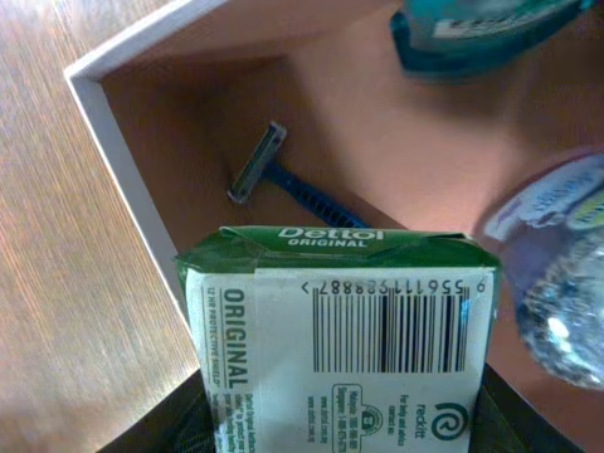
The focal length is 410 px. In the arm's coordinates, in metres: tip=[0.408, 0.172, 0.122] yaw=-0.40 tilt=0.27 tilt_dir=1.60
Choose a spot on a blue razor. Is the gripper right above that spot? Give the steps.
Blue razor: at (277, 178)
Going straight down, the gripper lands at: (329, 375)
Gap right in the picture ≈ -0.042 m
Gap up in the picture ≈ 0.036 m
Picture right, in the arm's axes = (cos(yaw), sin(yaw)) = (cos(-0.40), sin(-0.40)) = (0.921, -0.389)
Picture up, in the arm's axes = (-sin(yaw), cos(yaw)) = (0.389, 0.921)
Move = gap right × picture right + gap up × picture up = -0.042 × (0.921, -0.389) + 0.036 × (0.389, 0.921) = (-0.025, 0.049) m
New position = tip + move = (0.408, 0.172) + (-0.025, 0.049) = (0.383, 0.221) m
Length of the move = √((-0.025)² + 0.049²) = 0.055 m
Lined up (within 0.02 m)? 0.055 ≥ 0.02, so no
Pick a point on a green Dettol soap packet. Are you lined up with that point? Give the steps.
Green Dettol soap packet: at (340, 340)
Going straight down, the gripper lands at: (329, 375)
Gap right in the picture ≈ 0.005 m
Gap up in the picture ≈ 0.022 m
Picture right, in the arm's axes = (cos(yaw), sin(yaw)) = (cos(-0.40), sin(-0.40)) = (0.921, -0.389)
Picture up, in the arm's axes = (-sin(yaw), cos(yaw)) = (0.389, 0.921)
Move = gap right × picture right + gap up × picture up = 0.005 × (0.921, -0.389) + 0.022 × (0.389, 0.921) = (0.013, 0.018) m
New position = tip + move = (0.408, 0.172) + (0.013, 0.018) = (0.421, 0.190) m
Length of the move = √(0.013² + 0.018²) = 0.022 m
Lined up (within 0.02 m)? 0.022 ≥ 0.02, so no
